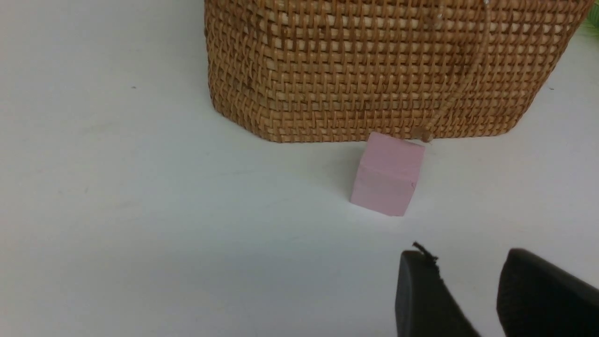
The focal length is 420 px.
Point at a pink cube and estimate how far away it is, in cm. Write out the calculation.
Location: (387, 176)
Edge pixels: (376, 211), (398, 139)
Span in pixels = sqrt((398 - 376)^2 + (211 - 139)^2) = 75 px
Actual span ≈ 4.7 cm
Distance from the camera = focal length * actual span / span in pixels = 420 * 4.7 / 75 = 26.3 cm
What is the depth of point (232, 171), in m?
0.279
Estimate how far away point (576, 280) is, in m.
0.095
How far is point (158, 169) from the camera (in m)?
0.274
